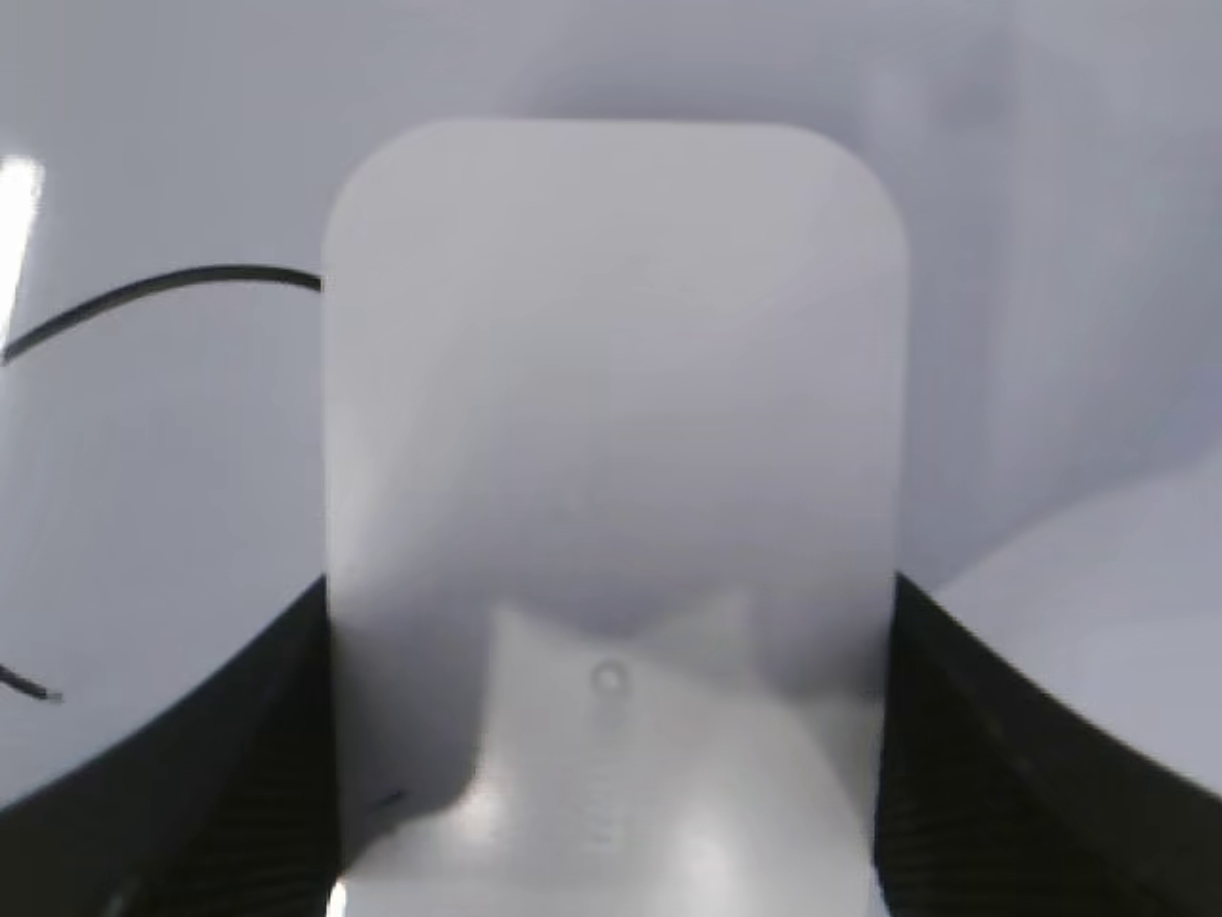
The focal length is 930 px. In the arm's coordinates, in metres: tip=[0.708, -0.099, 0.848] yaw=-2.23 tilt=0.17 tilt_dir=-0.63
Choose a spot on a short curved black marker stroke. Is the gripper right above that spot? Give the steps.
Short curved black marker stroke: at (20, 682)
Spot straight below the gripper: (606, 620)
Gap right in the picture ≈ -0.093 m
Gap up in the picture ≈ -0.024 m
Picture right, in the arm's axes = (cos(yaw), sin(yaw)) = (cos(-2.23), sin(-2.23)) = (-0.612, -0.790)
Picture up, in the arm's axes = (-sin(yaw), cos(yaw)) = (0.790, -0.612)
Move = gap right × picture right + gap up × picture up = -0.093 × (-0.612, -0.790) + (-0.024) × (0.790, -0.612) = (0.038, 0.088) m
Goal = tip + move = (0.708, -0.099) + (0.038, 0.088) = (0.746, -0.011) m
Length of the move = √(0.038² + 0.088²) = 0.096 m
Lined up (within 0.02 m)? 0.096 ≥ 0.02, so no
